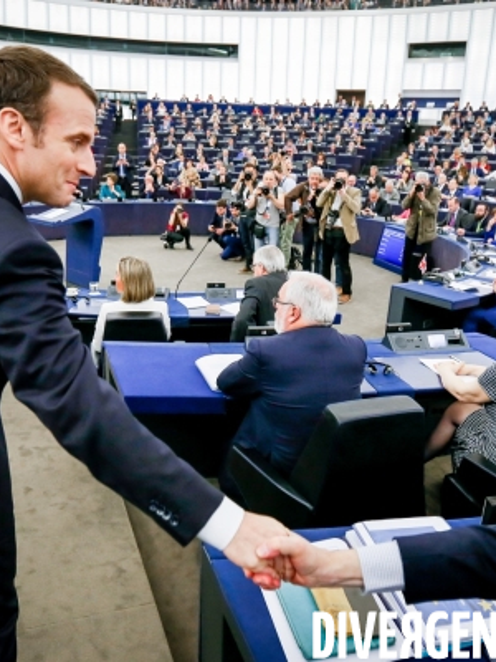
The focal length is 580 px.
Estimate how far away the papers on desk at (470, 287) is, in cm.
509.8
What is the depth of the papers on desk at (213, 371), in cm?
270.0
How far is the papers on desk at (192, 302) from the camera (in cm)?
438.3
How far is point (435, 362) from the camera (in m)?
3.102
